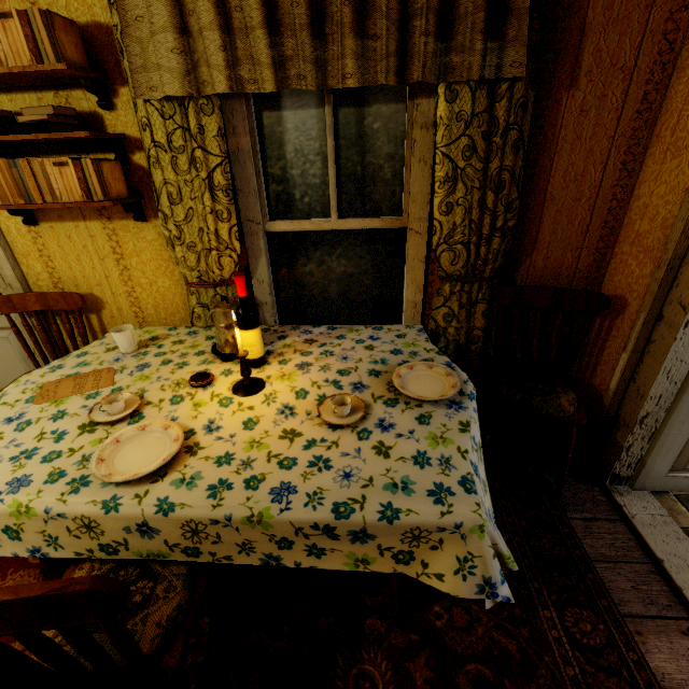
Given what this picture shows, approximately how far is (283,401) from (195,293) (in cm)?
103

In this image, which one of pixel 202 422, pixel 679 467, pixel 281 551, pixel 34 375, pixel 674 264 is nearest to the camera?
pixel 281 551

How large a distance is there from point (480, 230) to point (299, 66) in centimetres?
113

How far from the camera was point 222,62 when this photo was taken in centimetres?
147

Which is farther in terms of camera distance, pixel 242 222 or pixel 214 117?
pixel 242 222

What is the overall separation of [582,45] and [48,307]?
3.22m

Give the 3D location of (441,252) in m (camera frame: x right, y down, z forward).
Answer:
(0.53, -0.50, 1.88)

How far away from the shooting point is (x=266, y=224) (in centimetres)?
203

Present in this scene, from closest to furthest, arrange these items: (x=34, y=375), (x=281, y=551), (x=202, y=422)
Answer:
(x=281, y=551) < (x=202, y=422) < (x=34, y=375)

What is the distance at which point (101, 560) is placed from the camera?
1.18m

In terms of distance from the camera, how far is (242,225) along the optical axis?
199 cm

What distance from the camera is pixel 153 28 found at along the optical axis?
1.42 meters

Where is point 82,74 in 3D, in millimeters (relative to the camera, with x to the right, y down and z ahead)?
(-1205, -1240, 1584)

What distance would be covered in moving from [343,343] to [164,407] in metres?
0.93

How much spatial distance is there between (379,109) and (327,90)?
27cm

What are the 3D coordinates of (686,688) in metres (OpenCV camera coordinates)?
(1.28, 1.29, 1.29)

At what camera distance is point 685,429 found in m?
1.76

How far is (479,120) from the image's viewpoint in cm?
158

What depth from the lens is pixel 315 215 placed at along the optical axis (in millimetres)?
2025

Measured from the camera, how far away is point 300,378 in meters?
1.63

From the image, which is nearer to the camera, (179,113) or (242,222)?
(179,113)

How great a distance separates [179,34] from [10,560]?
2671mm

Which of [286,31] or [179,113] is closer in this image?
[286,31]
